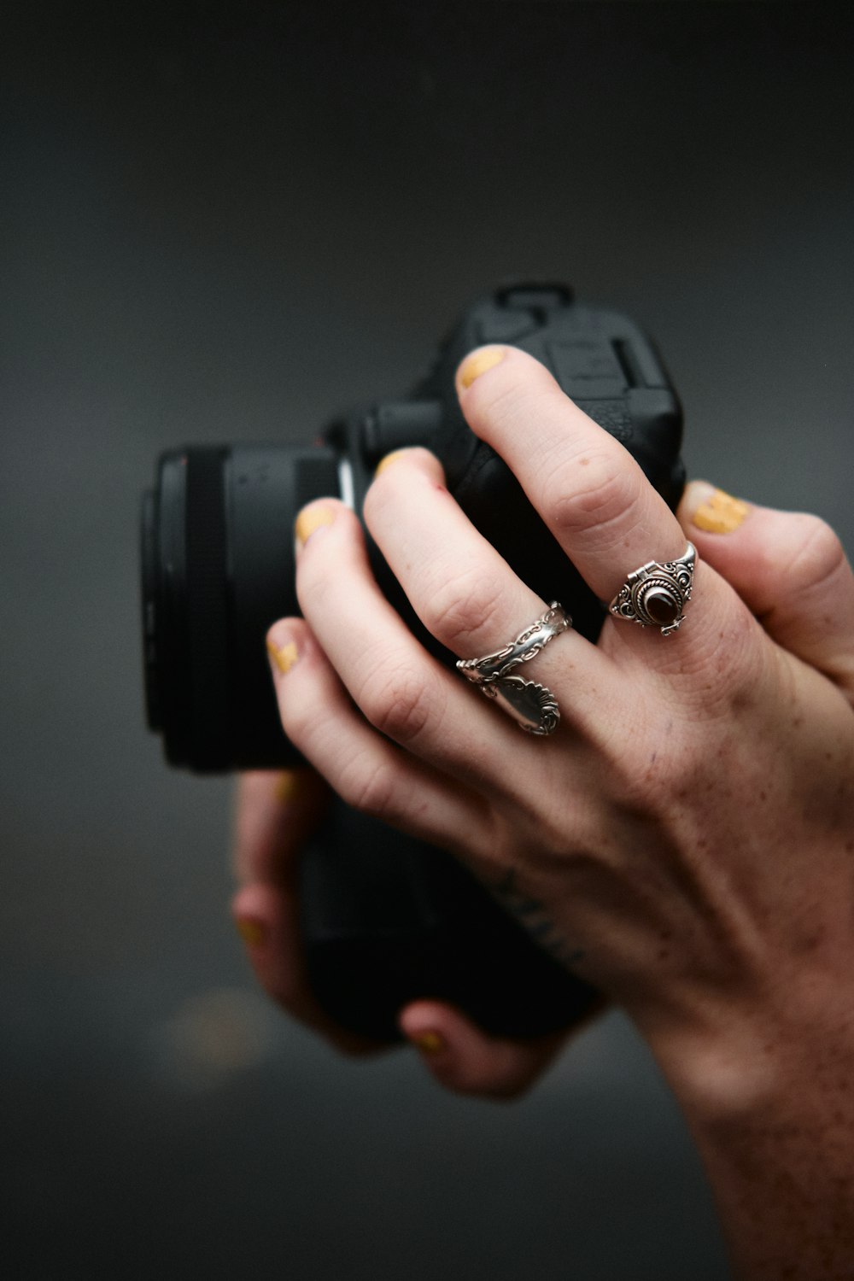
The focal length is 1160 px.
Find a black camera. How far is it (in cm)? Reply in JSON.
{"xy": [250, 582], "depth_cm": 25.1}
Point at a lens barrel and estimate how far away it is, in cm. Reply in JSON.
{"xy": [223, 596], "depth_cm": 25.1}
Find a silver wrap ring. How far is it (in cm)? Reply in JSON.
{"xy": [515, 687], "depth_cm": 20.1}
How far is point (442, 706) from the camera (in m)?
0.206
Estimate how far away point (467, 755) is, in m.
0.208
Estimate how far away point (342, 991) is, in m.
0.307
